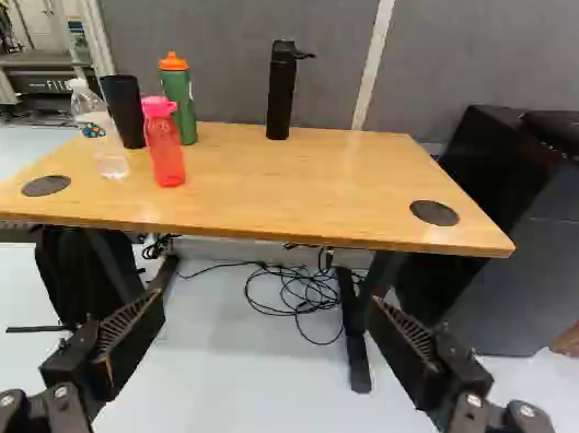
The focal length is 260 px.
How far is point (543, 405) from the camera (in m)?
0.862
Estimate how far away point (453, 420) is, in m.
0.095
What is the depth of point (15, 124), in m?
2.800
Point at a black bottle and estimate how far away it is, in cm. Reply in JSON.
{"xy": [285, 53], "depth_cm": 68.4}
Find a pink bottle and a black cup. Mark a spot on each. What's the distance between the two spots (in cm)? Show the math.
Pink bottle: at (161, 129), depth ≈ 52.3 cm
Black cup: at (119, 88), depth ≈ 63.5 cm
Gap across the image ≈ 21.3 cm
Depth gap = 63.5 - 52.3 = 11.2 cm
Distance = sqrt(gap across the image^2 + depth gap^2) = sqrt(21.3^2 + 11.2^2) = 24.1 cm
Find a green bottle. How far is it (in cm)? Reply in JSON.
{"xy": [175, 80], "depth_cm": 66.4}
